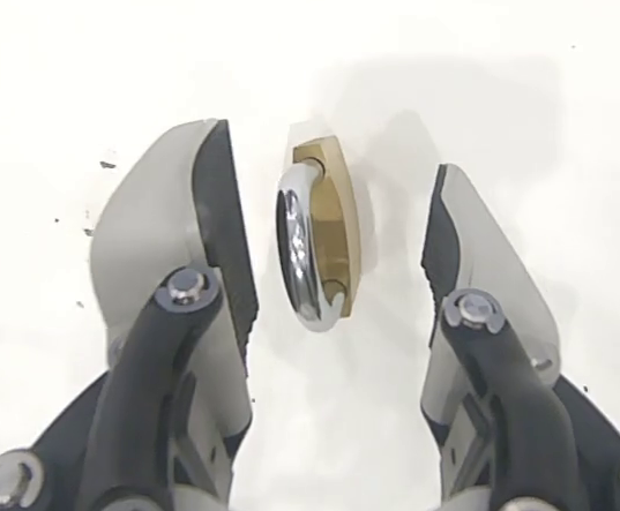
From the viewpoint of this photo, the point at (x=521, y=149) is 15.6 cm away.
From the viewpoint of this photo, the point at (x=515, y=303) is 9.3 cm away.
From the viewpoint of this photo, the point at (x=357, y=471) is 19.1 cm away.
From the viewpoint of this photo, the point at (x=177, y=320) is 8.2 cm away.
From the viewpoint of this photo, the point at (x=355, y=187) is 16.7 cm away.
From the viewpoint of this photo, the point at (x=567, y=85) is 14.9 cm away.
